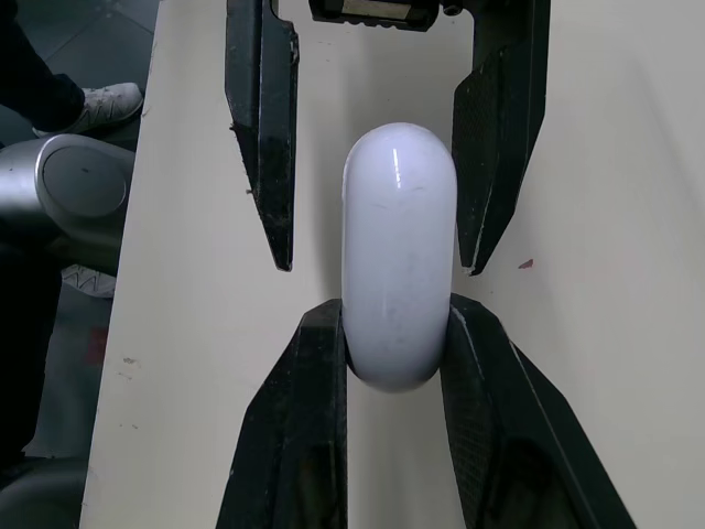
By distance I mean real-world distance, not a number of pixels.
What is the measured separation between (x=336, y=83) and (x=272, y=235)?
12.5cm

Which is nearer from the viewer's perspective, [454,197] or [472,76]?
[454,197]

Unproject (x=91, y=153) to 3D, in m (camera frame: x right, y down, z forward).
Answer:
(-0.194, -0.084, 0.314)

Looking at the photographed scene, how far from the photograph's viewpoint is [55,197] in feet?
0.95

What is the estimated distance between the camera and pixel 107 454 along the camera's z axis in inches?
5.82

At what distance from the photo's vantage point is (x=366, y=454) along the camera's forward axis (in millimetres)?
145

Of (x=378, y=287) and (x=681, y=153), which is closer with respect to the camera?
(x=378, y=287)

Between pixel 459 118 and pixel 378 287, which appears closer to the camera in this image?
pixel 378 287

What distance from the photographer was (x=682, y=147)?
0.19m

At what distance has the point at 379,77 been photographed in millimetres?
196

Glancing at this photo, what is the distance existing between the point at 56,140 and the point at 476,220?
320 millimetres

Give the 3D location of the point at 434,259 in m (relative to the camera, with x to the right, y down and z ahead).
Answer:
(0.014, -0.001, 0.076)

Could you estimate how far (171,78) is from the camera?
0.640 feet

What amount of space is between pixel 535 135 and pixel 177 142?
14.8 cm

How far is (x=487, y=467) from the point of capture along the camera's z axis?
0.205 ft

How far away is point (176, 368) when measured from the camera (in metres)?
0.16

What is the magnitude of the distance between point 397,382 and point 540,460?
1.14 inches

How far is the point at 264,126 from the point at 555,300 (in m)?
0.13

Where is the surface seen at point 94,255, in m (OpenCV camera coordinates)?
(-0.201, -0.009, 0.329)

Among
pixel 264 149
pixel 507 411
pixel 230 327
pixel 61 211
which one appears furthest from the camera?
pixel 61 211

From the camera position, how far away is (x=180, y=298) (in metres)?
0.16

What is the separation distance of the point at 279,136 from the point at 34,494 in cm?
31.2

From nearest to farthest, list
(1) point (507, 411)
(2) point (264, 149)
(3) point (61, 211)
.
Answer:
(1) point (507, 411) → (2) point (264, 149) → (3) point (61, 211)
